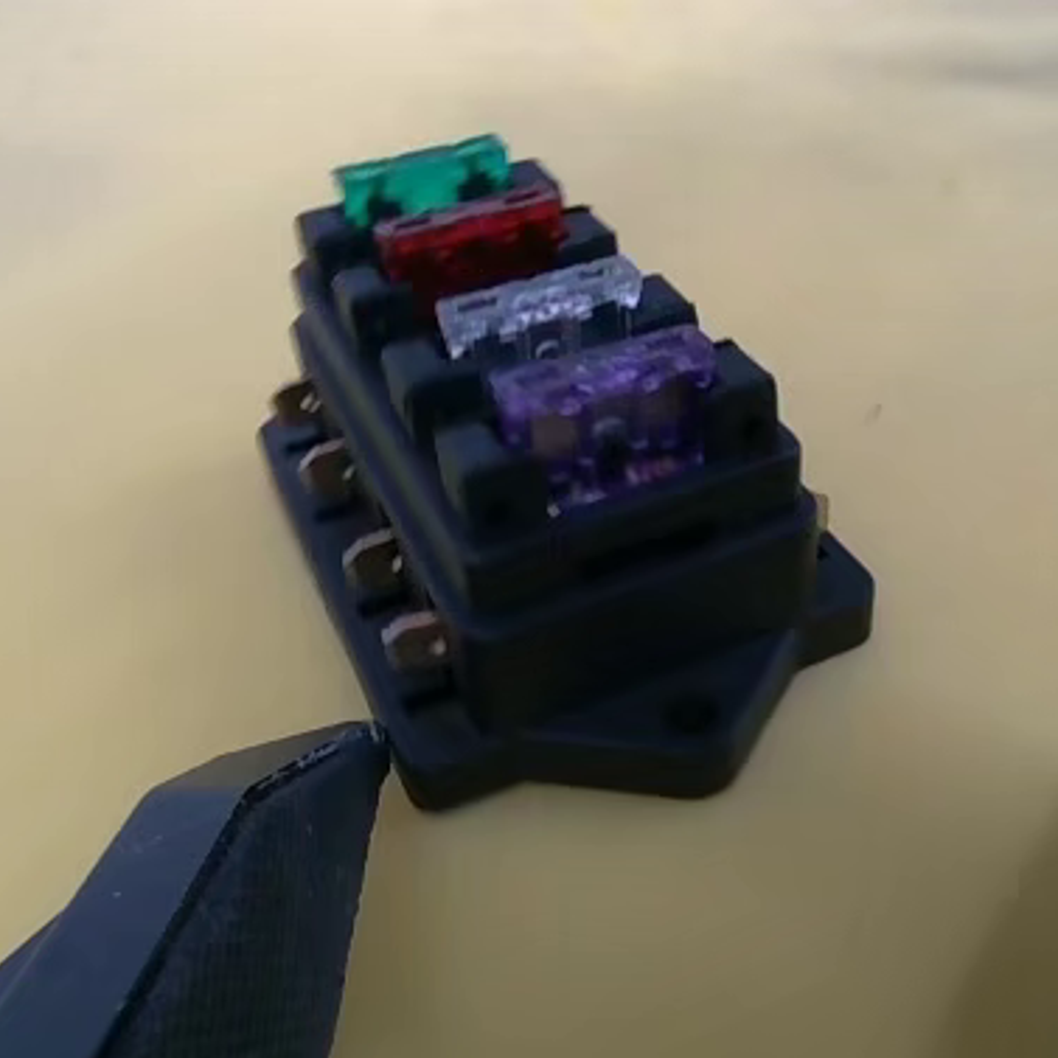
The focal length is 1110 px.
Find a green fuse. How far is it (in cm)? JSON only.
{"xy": [425, 181], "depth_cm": 12.5}
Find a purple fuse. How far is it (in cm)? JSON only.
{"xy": [607, 413], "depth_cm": 9.8}
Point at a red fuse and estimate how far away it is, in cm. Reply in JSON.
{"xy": [475, 245], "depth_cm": 11.8}
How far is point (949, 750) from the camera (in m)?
0.112
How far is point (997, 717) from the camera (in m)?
0.114
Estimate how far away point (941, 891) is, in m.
0.100
